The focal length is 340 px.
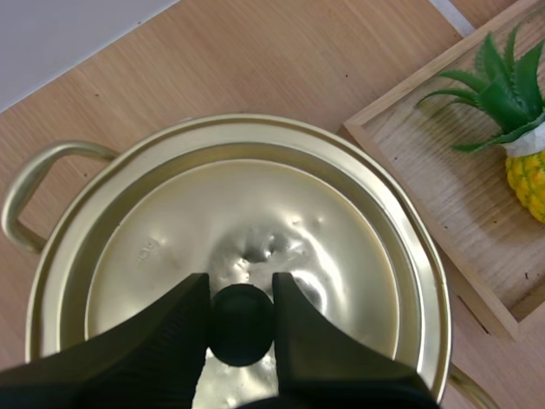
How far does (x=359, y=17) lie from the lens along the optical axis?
24.3 cm

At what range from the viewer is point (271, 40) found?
23.9 cm

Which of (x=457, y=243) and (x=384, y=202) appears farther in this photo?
(x=457, y=243)

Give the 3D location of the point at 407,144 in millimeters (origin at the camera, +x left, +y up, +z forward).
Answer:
(-89, 40, 220)

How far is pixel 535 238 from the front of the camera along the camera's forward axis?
0.213 meters

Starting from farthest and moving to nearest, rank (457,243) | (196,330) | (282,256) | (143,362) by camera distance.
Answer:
(457,243) → (282,256) → (196,330) → (143,362)

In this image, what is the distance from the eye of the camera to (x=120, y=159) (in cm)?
14.8

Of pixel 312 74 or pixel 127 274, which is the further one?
pixel 312 74

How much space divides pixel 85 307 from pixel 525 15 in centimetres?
32.2

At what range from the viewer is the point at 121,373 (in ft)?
0.208

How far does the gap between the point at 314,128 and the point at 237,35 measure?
0.434 ft

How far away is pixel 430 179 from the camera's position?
217 millimetres

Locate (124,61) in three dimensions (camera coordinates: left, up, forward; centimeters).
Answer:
(10.4, 10.1, 23.5)

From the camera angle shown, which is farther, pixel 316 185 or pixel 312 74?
pixel 312 74

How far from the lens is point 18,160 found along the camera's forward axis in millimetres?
224

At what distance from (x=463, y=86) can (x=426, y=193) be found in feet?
0.256

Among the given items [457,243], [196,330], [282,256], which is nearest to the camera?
[196,330]

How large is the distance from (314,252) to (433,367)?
6.7 centimetres

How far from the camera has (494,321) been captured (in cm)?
19.5

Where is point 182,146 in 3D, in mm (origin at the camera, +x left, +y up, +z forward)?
(39, 26, 148)

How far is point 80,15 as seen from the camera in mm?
239

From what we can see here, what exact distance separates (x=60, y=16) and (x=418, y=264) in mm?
284

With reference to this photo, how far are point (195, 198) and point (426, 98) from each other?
0.171 m
